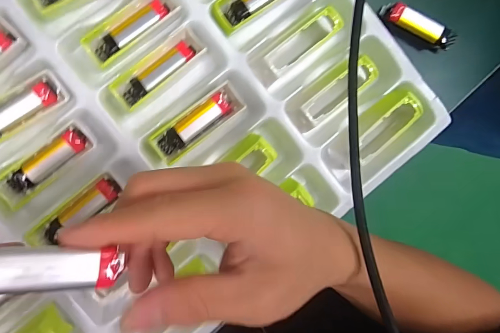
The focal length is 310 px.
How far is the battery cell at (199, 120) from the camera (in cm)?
25.8
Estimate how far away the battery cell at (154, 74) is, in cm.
25.4
